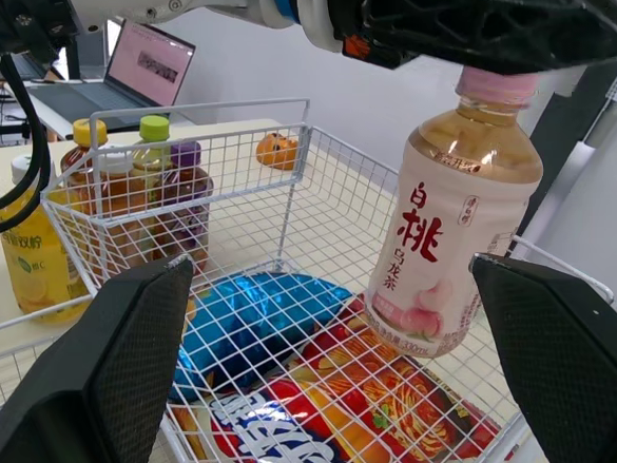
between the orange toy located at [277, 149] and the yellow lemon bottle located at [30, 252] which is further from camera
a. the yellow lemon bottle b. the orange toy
b.
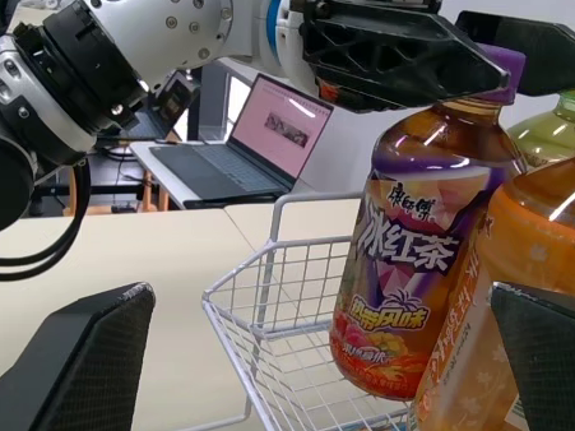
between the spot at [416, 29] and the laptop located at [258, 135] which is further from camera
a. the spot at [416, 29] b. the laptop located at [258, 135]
b.
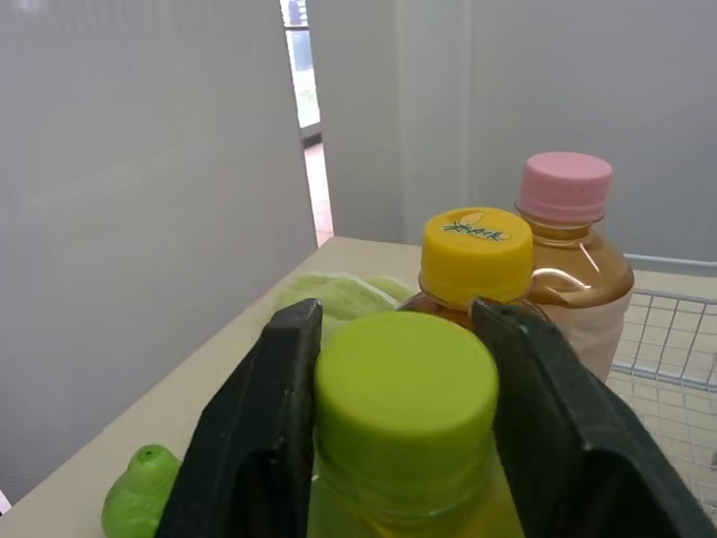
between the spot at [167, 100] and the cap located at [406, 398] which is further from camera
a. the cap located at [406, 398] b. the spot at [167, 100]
b.
